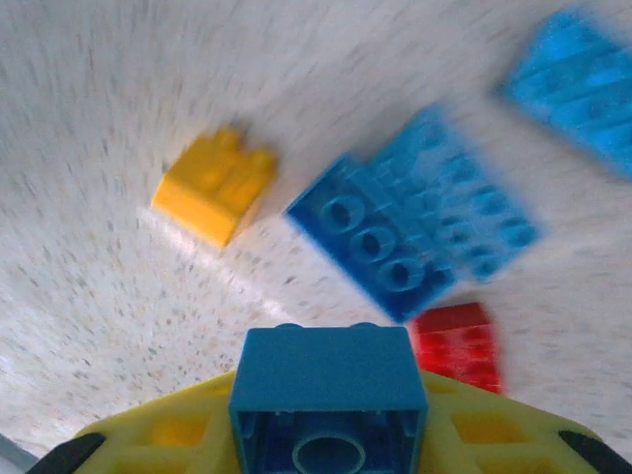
**Question:** What's the camera's distance to the point at 379,121?
**Answer:** 0.159 m

**Question:** quick check: the point at 433,418 or the point at 234,110 closer to cam?
**Answer:** the point at 433,418

**Question:** What distance separates the point at 65,144 from the camera?
**Answer:** 0.179 m

**Question:** Hey, which is nearer the camera, the point at 447,345 or the point at 383,372?
**Answer:** the point at 383,372

**Question:** What is the distance between the camera and the point at 256,188?
**Answer:** 0.151 m

**Question:** How far is the point at 383,372 located from the point at 447,345?
**Answer:** 0.101 m

